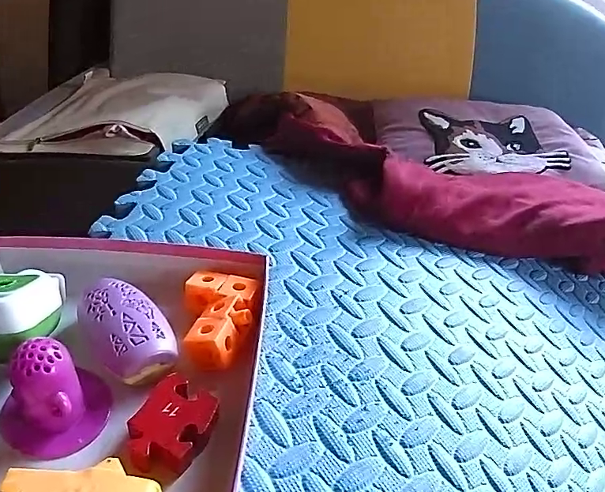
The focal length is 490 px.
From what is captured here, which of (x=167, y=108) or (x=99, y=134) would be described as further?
(x=167, y=108)

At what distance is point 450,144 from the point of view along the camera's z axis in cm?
77.8

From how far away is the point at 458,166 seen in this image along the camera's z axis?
2.399 feet

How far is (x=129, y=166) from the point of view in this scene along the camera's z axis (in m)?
0.48

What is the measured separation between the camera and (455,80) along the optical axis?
0.94 metres

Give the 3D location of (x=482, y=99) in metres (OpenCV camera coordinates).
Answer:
(0.385, -0.324, 0.944)

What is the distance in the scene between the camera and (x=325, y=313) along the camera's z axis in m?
0.30

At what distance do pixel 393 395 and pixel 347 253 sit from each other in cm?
13.3

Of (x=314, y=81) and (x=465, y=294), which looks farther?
(x=314, y=81)

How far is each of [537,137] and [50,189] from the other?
2.451 feet

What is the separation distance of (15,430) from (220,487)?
10.5 cm

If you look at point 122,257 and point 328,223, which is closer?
point 122,257

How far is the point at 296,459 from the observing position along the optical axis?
0.21 meters

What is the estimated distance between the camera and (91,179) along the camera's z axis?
1.467 ft

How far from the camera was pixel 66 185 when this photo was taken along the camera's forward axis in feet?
1.43

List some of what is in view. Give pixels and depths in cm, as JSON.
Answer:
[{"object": "maroon garment", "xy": [479, 210], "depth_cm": 41.1}, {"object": "blue foam mat", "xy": [453, 433], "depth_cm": 24.0}]

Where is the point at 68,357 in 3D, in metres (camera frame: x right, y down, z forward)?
(-0.102, 0.046, 0.191)

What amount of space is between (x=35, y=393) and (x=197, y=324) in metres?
0.09
